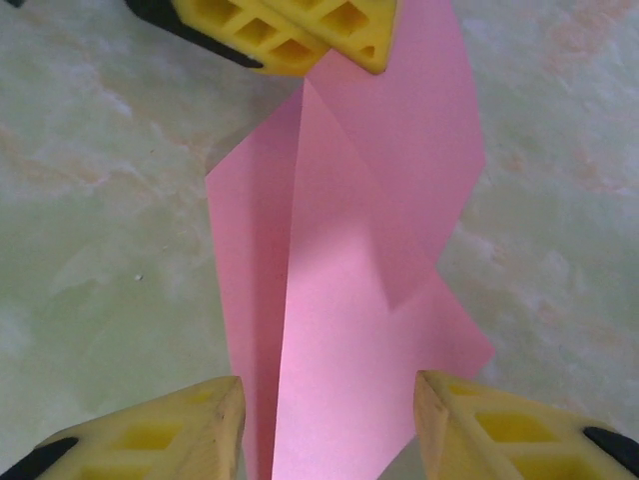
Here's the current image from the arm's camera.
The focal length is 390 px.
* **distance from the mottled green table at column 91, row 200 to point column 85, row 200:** 0.002 meters.
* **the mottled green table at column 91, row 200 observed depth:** 0.144 meters.
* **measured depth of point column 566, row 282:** 0.181 meters.
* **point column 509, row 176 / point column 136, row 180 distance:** 0.178 meters.
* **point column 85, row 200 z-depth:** 0.144 meters.
